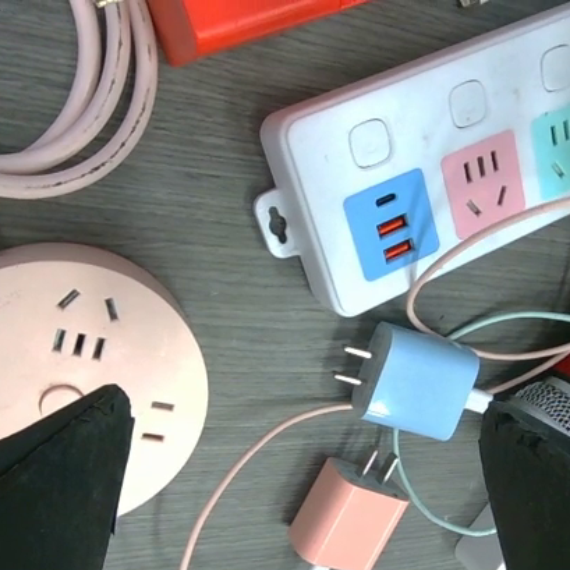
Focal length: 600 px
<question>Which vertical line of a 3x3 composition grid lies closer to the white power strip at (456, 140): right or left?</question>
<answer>right</answer>
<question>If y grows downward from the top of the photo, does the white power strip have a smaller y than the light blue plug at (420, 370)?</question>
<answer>yes</answer>
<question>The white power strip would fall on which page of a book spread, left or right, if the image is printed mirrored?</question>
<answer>left</answer>
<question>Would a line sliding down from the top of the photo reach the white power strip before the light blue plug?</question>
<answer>yes</answer>
